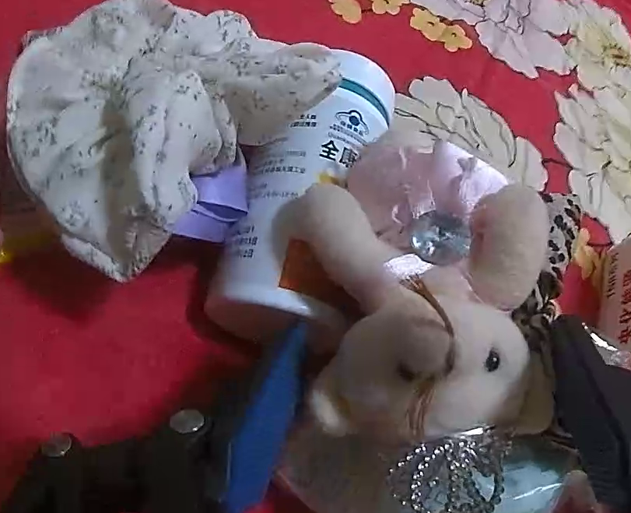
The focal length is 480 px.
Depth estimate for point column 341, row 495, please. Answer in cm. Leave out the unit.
12.0
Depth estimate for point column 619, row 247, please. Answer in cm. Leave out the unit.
21.2
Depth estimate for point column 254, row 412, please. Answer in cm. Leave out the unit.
8.8
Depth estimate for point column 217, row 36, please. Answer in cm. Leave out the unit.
14.3
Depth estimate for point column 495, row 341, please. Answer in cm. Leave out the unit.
10.4
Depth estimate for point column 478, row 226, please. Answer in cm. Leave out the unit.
12.2
